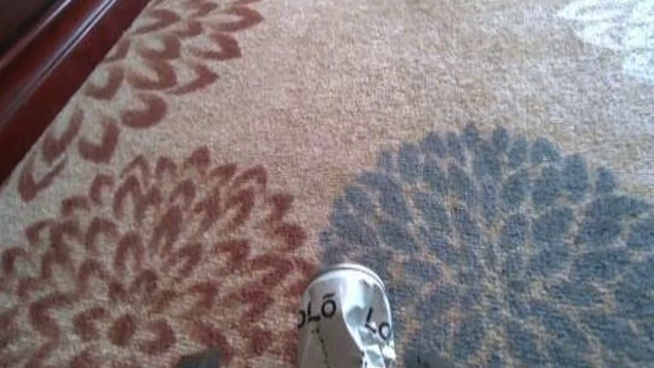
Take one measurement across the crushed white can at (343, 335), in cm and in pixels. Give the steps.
Real size ~ 5.6 cm
Endpoints: (298, 335), (394, 335)
Apparent size = 394 - 298 = 96 px
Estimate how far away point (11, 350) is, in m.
0.30
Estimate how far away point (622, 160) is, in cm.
30.3
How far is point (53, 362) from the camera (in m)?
0.28
